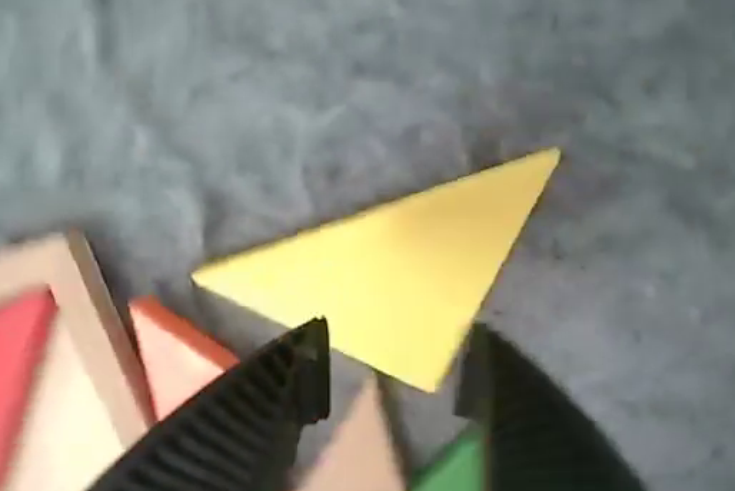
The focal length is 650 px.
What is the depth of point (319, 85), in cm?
16.1
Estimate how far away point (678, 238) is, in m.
0.160
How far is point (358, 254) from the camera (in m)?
0.165
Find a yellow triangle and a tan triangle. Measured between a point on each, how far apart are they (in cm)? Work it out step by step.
Yellow triangle: at (399, 274), depth ≈ 16.5 cm
Tan triangle: at (355, 477), depth ≈ 17.4 cm
Gap across the image ≈ 5.6 cm
Depth gap = 17.4 − 16.5 = 0.9 cm
Distance = √(gap across the image² + depth gap²) = √(5.6² + 0.9²) = 5.7 cm
